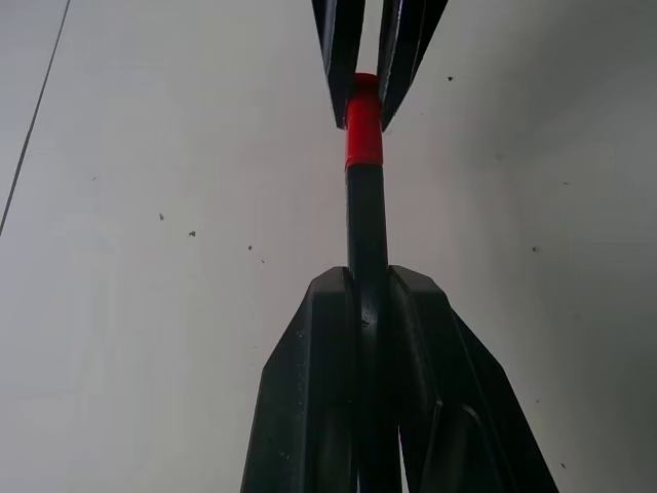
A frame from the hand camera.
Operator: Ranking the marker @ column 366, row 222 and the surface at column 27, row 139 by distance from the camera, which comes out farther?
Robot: the surface at column 27, row 139
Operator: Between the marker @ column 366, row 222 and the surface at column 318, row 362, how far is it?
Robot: 1.6 in
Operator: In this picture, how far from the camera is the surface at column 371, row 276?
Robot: 3.4 in
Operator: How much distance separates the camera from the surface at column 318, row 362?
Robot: 2.5 in
